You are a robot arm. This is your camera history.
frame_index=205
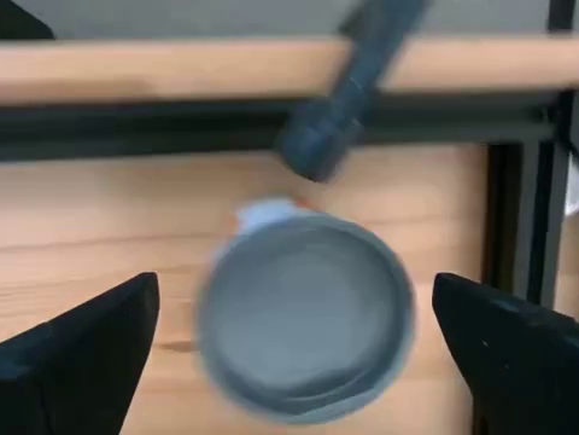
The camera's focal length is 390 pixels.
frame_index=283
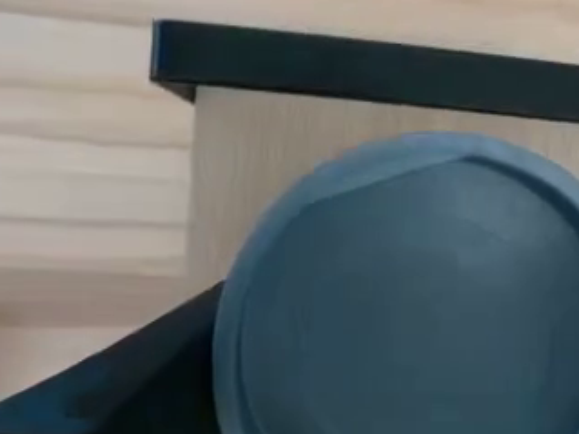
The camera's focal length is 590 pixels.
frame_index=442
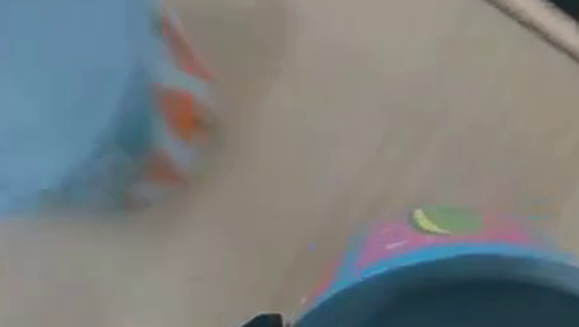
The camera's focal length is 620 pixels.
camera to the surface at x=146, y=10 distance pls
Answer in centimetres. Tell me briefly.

Depth: 11.8cm.

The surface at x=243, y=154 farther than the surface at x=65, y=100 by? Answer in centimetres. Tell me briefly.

Just about 20.7cm.

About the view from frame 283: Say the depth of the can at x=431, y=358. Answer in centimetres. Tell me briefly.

Somewhere near 8.9cm.

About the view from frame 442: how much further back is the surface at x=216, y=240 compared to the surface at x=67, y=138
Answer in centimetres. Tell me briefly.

The surface at x=216, y=240 is farther by 20.3cm.

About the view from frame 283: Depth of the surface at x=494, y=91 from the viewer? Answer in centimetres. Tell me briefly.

About 10.2cm.

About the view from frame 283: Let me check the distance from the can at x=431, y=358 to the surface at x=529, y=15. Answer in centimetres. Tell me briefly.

I get 24.9cm.

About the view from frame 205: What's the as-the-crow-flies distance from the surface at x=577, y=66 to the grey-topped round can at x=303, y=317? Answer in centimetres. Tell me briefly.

It's about 15.2cm.

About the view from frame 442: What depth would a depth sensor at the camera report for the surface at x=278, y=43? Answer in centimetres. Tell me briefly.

32.9cm or so.

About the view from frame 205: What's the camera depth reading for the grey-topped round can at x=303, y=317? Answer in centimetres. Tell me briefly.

Roughly 12.9cm from the viewpoint.

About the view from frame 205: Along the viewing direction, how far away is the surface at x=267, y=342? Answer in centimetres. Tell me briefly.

About 12.7cm from the camera.

